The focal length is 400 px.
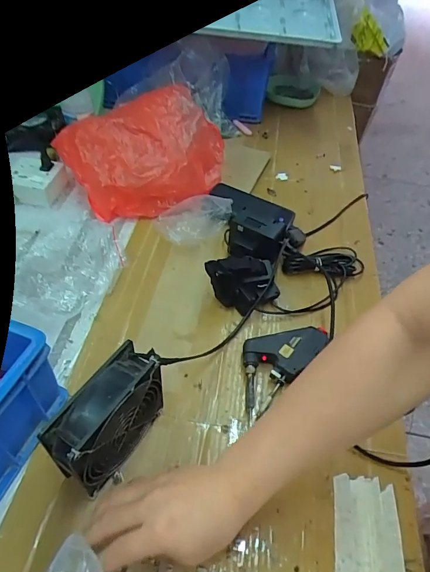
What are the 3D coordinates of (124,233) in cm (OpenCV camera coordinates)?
(-15.7, -9.2, 68.9)

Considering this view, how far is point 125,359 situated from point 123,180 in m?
0.38

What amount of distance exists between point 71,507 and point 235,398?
8.31 inches

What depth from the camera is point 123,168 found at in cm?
67.7

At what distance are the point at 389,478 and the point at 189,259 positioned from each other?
1.306 ft

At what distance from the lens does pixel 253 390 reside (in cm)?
48.5

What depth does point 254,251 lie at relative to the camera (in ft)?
2.01

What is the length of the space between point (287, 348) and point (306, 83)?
0.92 metres

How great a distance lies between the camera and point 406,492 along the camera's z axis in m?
0.43

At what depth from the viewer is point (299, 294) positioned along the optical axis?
60.6 centimetres

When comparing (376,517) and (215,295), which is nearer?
(376,517)

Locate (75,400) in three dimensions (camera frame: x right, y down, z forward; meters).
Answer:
(-0.126, 0.103, 0.357)

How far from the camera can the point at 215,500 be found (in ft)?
1.12

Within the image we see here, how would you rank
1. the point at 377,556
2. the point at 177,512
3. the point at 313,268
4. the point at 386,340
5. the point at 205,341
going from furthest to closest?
the point at 313,268 → the point at 205,341 → the point at 377,556 → the point at 177,512 → the point at 386,340

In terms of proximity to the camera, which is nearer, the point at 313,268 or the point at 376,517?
the point at 376,517

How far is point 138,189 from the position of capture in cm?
68.2

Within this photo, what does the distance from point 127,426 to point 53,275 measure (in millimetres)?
305

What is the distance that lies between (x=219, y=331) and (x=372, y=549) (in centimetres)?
29.9

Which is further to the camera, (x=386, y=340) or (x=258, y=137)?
(x=258, y=137)

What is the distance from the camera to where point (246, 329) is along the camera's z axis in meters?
0.56

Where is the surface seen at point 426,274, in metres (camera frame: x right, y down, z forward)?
(0.162, -0.009, 0.303)

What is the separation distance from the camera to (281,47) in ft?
2.90

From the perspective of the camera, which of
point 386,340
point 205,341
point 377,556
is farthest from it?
point 205,341
